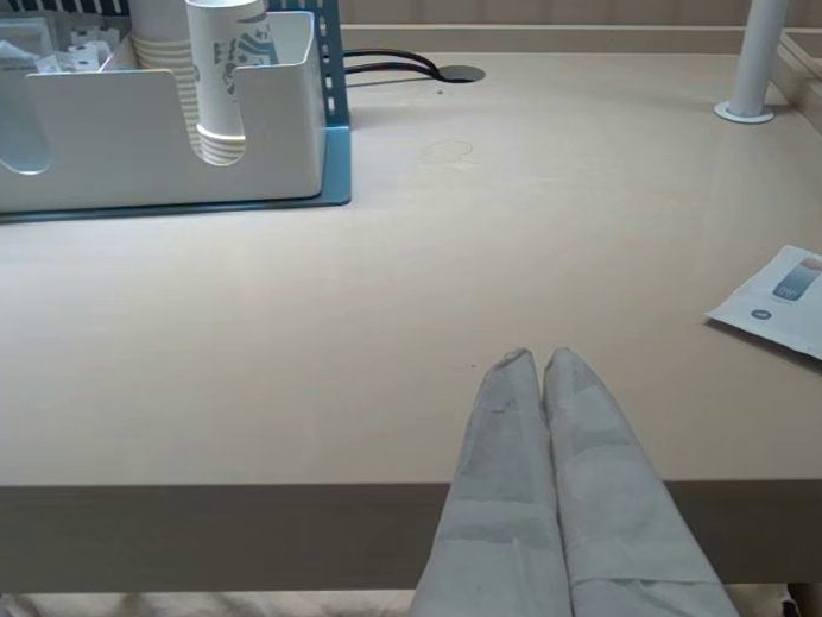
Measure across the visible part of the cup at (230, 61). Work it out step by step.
Real span ≈ 5.5 cm
Edge pixels: (196, 65), (277, 56)
Span in pixels = sqrt((277 - 196)^2 + (65 - 56)^2) = 81 px
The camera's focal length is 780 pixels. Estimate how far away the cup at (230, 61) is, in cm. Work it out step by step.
Distance = focal length * real span / span in pixels = 780 * 5.5 / 81 = 53.0 cm
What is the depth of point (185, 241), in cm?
55.5
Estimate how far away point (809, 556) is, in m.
0.429
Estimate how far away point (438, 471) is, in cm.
38.7
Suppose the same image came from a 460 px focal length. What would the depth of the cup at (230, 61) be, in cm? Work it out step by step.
Distance = focal length * real span / span in pixels = 460 * 5.5 / 81 = 31.2 cm
